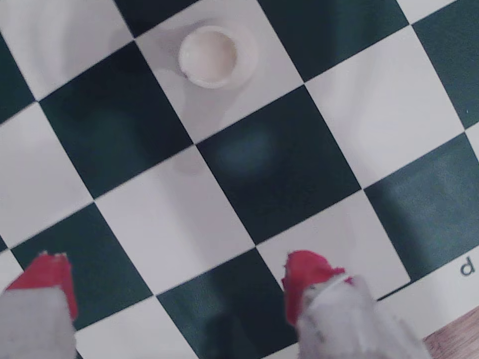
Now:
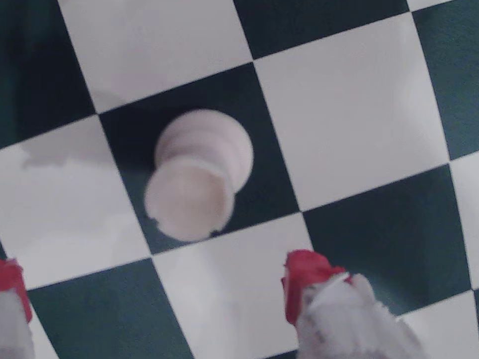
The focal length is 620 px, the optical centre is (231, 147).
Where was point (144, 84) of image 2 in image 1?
[65, 73]
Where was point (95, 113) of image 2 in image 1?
[36, 102]
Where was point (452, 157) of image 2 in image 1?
[306, 79]
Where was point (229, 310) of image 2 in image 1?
[160, 238]
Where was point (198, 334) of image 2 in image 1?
[141, 264]
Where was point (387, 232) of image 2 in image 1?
[268, 151]
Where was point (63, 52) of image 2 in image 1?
[9, 63]
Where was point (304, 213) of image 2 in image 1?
[198, 146]
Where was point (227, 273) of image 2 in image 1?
[151, 206]
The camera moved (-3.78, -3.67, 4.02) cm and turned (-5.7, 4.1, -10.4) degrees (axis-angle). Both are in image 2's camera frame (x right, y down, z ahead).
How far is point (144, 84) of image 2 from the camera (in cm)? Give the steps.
Same point in image 1: (65, 73)
Lens distortion: too large to triangulate
Depth by eye ≈ 13.5 cm
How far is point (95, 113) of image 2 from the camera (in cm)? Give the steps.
Same point in image 1: (36, 102)
Lens distortion: too large to triangulate
Depth by eye ≈ 13.7 cm
